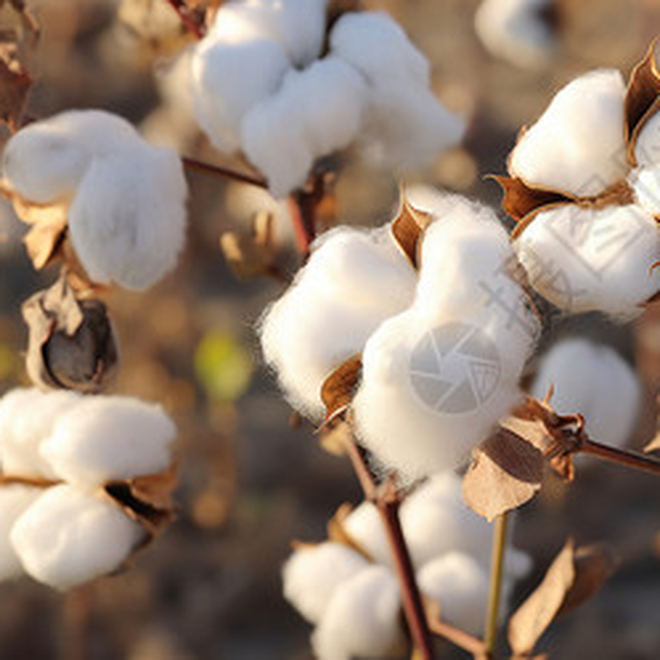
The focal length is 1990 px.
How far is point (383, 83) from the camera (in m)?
0.67
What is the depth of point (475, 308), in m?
0.54
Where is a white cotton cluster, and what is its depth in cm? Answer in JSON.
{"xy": [409, 335], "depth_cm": 53.4}
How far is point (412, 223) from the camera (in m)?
0.57
